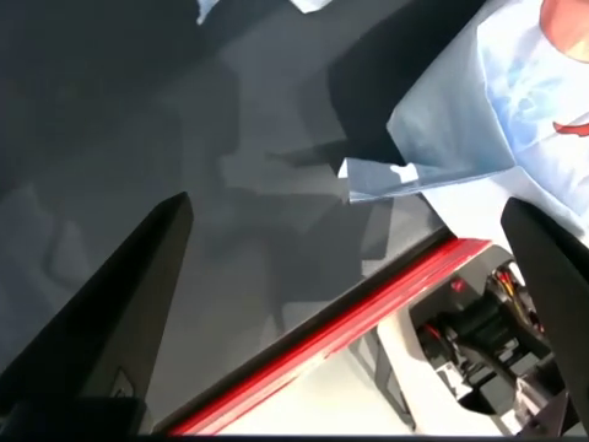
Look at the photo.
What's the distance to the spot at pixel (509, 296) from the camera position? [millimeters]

951 mm, roughly.

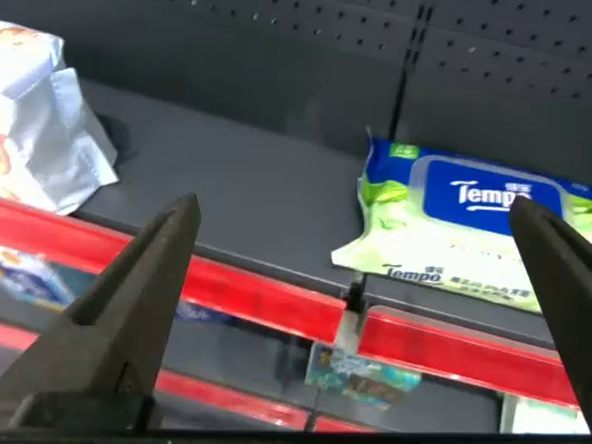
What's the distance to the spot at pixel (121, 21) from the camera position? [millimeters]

473 mm, roughly.

